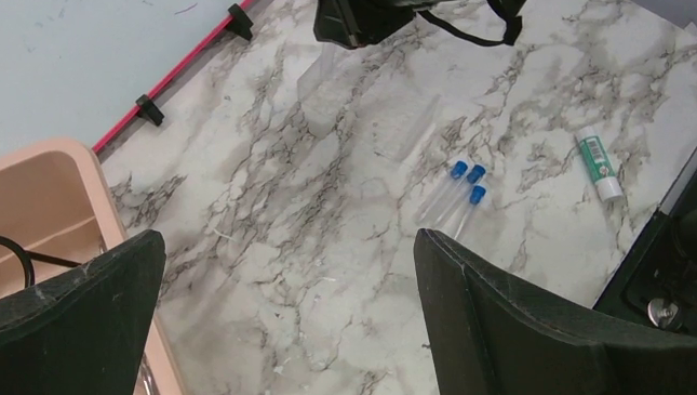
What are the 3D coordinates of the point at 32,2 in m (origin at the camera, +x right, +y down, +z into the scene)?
(-0.288, -0.177, 0.397)

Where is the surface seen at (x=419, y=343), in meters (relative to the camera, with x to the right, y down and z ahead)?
(0.062, 0.129, 0.424)

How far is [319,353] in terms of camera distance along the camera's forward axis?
0.413m

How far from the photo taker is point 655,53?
58.0 cm

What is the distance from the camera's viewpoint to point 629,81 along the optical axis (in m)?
0.560

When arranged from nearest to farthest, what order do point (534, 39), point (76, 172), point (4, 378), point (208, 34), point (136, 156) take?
point (4, 378) < point (76, 172) < point (136, 156) < point (208, 34) < point (534, 39)

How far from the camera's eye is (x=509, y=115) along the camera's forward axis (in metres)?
0.529

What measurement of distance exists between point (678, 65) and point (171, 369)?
25.05 inches

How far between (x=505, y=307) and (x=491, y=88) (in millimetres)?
496

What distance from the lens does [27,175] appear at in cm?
32.1

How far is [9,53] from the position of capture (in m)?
0.392

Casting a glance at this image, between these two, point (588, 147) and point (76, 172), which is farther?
point (588, 147)

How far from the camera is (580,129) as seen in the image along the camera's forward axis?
1.682ft

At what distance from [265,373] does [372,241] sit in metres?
0.154

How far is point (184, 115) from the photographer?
49.8 centimetres

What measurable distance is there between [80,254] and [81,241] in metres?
0.016

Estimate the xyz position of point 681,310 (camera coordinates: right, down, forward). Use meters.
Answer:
(0.301, 0.101, 0.447)

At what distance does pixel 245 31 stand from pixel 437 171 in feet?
0.889

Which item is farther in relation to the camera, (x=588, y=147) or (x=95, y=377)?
(x=588, y=147)

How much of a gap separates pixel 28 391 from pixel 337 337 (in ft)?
1.186

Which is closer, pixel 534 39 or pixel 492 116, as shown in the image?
pixel 492 116

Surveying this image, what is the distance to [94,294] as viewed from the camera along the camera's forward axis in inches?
3.77

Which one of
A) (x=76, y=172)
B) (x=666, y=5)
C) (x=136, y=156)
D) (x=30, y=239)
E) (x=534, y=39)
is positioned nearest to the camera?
(x=76, y=172)
